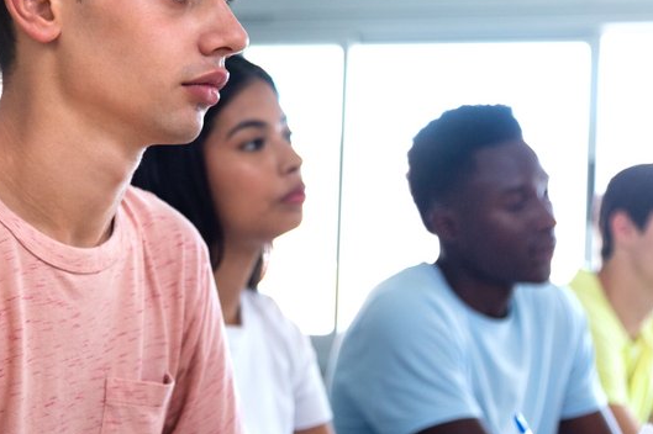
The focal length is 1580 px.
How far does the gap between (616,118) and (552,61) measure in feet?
1.06

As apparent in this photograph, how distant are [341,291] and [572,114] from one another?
3.45ft

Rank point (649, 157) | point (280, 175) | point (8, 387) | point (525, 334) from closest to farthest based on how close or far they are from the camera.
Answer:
point (8, 387) → point (280, 175) → point (525, 334) → point (649, 157)

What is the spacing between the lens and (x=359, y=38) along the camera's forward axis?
591cm

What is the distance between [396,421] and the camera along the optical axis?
2.51 meters

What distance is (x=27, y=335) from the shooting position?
1410 millimetres

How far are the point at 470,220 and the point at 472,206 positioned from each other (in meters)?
0.03

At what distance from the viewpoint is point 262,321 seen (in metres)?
2.38

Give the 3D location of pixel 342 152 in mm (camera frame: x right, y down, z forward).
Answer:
(59, -238, 5822)

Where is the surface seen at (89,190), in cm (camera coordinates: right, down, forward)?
(-22, -2, 148)

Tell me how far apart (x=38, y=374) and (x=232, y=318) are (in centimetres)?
89

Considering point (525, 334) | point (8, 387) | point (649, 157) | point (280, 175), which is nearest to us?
point (8, 387)

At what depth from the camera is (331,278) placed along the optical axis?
582 centimetres

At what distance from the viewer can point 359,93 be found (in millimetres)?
5883

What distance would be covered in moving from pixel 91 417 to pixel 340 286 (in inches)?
171

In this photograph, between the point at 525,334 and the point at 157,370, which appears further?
the point at 525,334

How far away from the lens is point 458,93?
19.0 ft

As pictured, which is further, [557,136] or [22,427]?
[557,136]

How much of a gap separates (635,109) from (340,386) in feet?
10.7

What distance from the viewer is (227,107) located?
235cm

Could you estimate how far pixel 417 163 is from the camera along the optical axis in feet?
9.60

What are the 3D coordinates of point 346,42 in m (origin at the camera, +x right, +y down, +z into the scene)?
(0.07, -0.65, 5.90)

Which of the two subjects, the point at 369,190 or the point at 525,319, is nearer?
the point at 525,319
